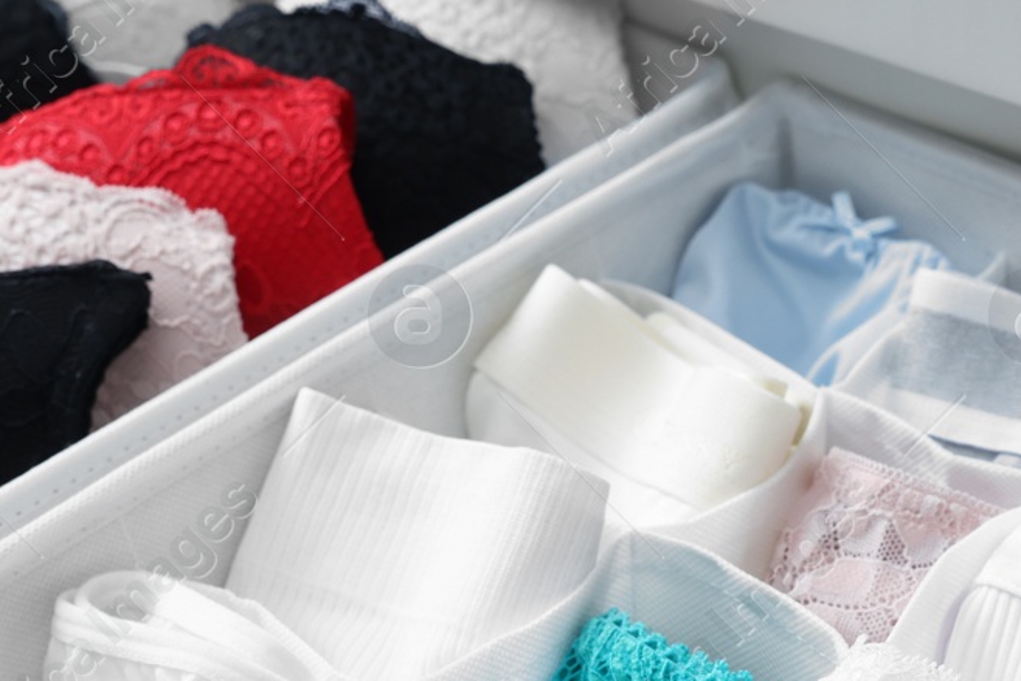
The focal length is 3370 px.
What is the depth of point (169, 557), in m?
0.72
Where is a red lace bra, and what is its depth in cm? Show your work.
Location: (222, 168)
Edge pixels: (10, 118), (382, 258)
Size in the image = √((382 - 10)² + (258 - 118)²) = 397 px
Actual size ≈ 9.5 cm
Depth = focal length · actual size / size in the image = 3370 · 9.5 / 397 = 80.6 cm
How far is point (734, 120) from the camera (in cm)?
80.3
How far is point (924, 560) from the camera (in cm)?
71.4
